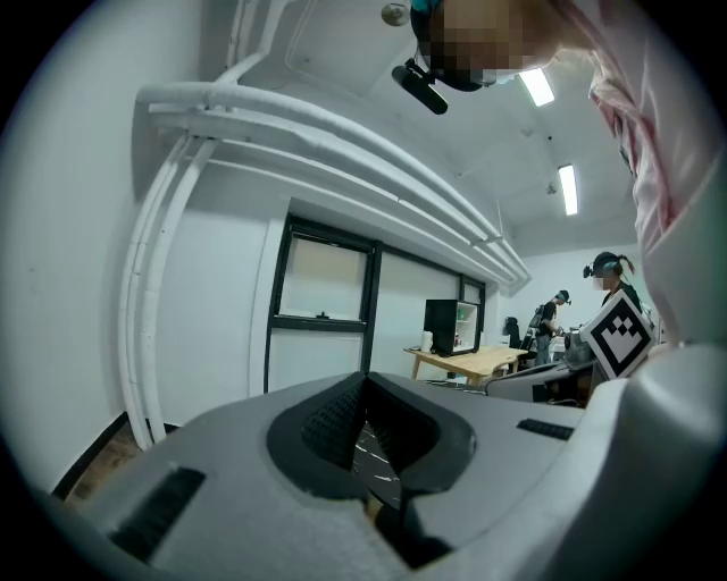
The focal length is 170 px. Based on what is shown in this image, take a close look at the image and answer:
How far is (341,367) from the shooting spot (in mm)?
1547

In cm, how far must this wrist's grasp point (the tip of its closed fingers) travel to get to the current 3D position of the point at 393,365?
192.5

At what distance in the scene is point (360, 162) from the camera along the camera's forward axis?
98.8cm

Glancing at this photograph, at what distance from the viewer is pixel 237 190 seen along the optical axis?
91.2cm

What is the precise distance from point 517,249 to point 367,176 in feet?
13.545

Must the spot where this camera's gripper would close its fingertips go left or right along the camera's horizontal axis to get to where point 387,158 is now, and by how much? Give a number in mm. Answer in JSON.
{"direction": "right", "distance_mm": 144}

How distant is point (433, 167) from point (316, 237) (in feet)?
5.915

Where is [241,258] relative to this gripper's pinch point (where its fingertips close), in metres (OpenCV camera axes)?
(-0.769, -0.248, 0.822)

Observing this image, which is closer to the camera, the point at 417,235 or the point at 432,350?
the point at 432,350

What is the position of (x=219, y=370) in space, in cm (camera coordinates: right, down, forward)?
(-88.9, 50.5, 82.0)

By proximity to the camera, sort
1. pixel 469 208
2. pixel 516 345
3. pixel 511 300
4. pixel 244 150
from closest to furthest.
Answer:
pixel 244 150 < pixel 469 208 < pixel 516 345 < pixel 511 300

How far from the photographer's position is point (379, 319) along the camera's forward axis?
175.4 cm

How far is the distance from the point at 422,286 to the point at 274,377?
1.884 m

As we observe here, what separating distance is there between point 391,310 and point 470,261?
1.491m

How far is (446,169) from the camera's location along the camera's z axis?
204.5 centimetres

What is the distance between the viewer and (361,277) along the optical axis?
67.91 inches

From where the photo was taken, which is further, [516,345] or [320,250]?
[516,345]

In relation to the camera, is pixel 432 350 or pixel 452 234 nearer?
pixel 432 350

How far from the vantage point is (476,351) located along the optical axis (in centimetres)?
145.1

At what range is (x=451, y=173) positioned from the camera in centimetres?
210.5

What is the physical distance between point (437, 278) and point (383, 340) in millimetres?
1207

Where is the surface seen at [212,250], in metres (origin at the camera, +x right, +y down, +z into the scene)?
(-0.922, -0.240, 0.842)

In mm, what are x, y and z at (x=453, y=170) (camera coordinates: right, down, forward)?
(1360, -1790, 2108)

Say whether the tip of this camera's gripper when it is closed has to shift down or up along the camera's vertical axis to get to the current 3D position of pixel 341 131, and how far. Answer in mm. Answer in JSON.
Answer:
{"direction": "up", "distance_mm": 915}

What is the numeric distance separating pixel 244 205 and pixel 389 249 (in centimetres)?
140.9

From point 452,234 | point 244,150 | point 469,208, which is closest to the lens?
point 244,150

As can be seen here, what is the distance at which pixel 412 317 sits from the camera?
200.3 cm
